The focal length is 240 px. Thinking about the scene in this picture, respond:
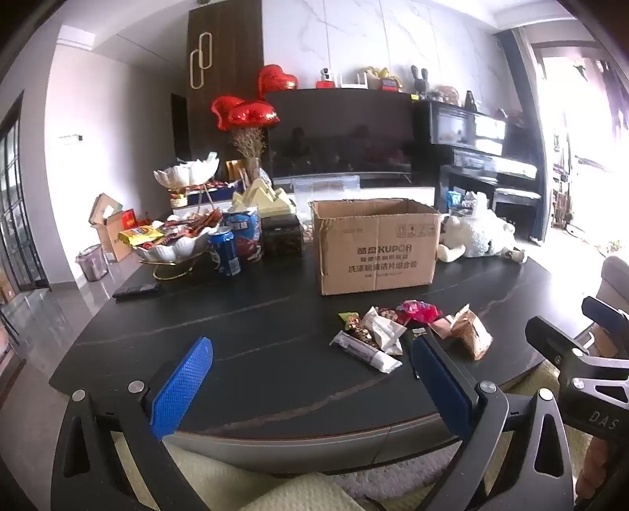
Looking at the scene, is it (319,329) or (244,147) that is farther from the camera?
(244,147)

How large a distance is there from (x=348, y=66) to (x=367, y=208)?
1769 mm

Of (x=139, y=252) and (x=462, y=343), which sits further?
(x=139, y=252)

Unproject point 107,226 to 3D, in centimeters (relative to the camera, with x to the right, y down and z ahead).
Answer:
(-187.2, -37.3, 160.3)

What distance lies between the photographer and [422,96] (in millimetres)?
1463

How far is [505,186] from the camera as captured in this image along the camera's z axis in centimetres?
141.6

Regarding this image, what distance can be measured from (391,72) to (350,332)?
215.9cm

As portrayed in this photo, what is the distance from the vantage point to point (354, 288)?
0.445 metres

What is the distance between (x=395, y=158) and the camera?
1.761 metres

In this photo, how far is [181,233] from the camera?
0.540 m

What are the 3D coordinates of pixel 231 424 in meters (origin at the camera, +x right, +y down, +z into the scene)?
(-0.096, 0.188, 0.233)

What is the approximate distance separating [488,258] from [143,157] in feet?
11.551

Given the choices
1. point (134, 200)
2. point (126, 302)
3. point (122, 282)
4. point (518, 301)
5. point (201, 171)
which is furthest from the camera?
point (134, 200)

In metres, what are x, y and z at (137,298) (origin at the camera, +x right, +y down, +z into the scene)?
(-0.425, 0.077, 0.477)

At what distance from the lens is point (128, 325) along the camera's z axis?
0.390 metres

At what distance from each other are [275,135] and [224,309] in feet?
5.233

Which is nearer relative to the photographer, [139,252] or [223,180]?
[139,252]

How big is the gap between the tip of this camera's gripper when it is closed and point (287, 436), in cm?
18.1

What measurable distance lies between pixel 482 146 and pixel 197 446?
2.525 meters

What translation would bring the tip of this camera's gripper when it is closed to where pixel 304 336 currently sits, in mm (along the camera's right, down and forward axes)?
(-10, 74, 237)

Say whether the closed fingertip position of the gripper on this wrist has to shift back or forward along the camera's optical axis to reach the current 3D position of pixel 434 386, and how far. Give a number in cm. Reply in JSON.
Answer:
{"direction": "back", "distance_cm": 4.9}

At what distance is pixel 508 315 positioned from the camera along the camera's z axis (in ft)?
1.125

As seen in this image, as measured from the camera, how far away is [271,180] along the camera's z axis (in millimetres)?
1782

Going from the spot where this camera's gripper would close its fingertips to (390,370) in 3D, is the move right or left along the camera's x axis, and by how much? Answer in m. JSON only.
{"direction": "right", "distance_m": 0.105}

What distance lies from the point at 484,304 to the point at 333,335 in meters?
0.308

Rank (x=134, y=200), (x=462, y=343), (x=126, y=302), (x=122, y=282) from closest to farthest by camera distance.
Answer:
(x=462, y=343)
(x=126, y=302)
(x=122, y=282)
(x=134, y=200)

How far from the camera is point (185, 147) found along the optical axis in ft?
10.737
